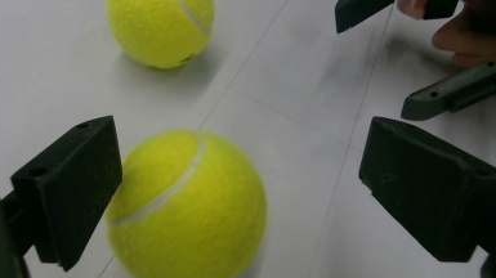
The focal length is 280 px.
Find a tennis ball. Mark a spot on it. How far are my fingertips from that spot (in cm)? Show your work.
Where the fingertips would meet: at (235, 142), depth ≈ 10.8 cm
Tennis ball: at (186, 214), depth ≈ 9.0 cm
Ahead = object depth - fingertip depth = 9.0 - 10.8 = -1.8 cm
Right of the fingertips ≈ -1.6 cm
Down from the fingertips ≈ 2.4 cm
Total distance = √(ahead² + right² + down²) = √((-1.8)² + (-1.6)² + 2.4²) = 3.4 cm
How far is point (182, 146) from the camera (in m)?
0.101
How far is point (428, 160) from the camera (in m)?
0.071
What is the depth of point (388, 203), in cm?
8.5
